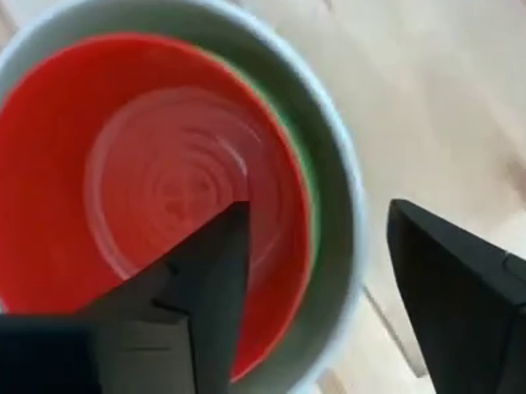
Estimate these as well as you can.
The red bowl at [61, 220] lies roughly 12.1 cm from the fingertips.
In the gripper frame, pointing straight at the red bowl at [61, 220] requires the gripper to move down.
